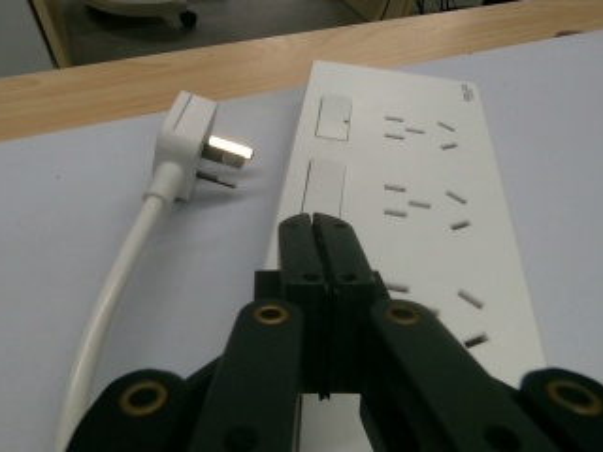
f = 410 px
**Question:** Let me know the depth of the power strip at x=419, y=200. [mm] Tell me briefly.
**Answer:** The depth of the power strip at x=419, y=200 is 157 mm.

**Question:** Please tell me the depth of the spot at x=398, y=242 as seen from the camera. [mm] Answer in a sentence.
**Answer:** In this image, the depth of the spot at x=398, y=242 is roughly 143 mm.

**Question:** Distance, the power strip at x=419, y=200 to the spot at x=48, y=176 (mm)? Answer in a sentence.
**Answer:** A straight line from the power strip at x=419, y=200 to the spot at x=48, y=176 would be 161 mm long.

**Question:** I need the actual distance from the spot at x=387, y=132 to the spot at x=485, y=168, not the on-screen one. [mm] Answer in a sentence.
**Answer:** The direct distance between the spot at x=387, y=132 and the spot at x=485, y=168 works out to 42 mm.

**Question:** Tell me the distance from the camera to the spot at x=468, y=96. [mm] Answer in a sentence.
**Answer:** From the lens, the spot at x=468, y=96 is about 205 mm away.

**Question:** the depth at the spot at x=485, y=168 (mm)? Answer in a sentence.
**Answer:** The range from the camera to the spot at x=485, y=168 is 173 mm.

